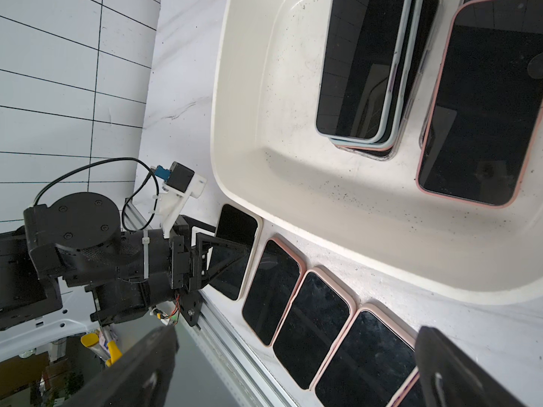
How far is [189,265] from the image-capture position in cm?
32.9

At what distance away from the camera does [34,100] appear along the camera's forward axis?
0.55 meters

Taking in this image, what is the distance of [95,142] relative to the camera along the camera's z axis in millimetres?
653

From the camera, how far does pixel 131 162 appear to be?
72.8 cm

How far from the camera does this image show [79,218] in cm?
27.3

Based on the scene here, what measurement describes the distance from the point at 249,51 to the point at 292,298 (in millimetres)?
322

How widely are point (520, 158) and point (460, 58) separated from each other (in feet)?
0.31

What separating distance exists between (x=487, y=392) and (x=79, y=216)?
1.076 feet

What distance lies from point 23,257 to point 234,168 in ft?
0.75

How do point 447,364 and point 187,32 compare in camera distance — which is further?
point 187,32

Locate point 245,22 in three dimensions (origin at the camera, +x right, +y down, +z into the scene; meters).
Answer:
(-0.033, -0.220, 0.329)

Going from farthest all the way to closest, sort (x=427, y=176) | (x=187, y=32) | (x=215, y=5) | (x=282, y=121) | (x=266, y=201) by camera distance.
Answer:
(x=187, y=32) → (x=215, y=5) → (x=282, y=121) → (x=266, y=201) → (x=427, y=176)

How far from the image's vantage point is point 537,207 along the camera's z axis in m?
0.18

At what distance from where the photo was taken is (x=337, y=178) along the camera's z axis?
302mm

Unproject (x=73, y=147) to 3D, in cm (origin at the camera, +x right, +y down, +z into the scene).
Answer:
(-45.2, -12.3, 62.7)

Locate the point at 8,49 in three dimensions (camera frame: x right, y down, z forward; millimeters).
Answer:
(-473, -261, 500)

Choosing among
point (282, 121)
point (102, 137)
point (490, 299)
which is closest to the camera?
point (490, 299)

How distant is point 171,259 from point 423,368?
0.29 meters

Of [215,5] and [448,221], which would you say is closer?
[448,221]

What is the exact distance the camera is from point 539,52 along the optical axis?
16.9 cm

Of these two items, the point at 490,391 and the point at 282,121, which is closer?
the point at 490,391

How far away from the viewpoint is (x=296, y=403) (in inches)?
14.23

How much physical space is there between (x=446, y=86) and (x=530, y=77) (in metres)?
0.06
